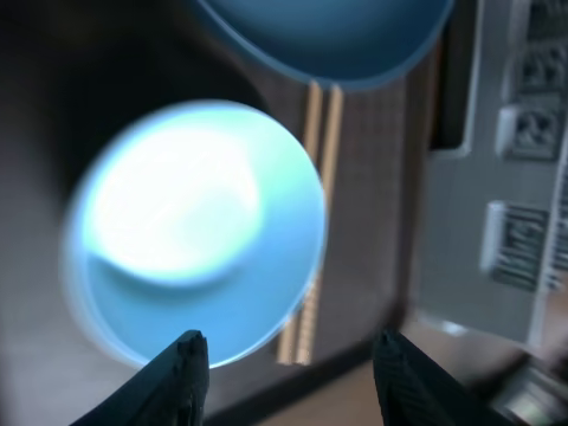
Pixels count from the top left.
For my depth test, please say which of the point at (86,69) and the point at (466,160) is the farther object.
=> The point at (466,160).
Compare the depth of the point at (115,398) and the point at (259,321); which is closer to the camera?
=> The point at (115,398) is closest.
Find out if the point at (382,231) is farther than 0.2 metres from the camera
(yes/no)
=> yes
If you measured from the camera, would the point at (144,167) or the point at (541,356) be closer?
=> That would be the point at (144,167).
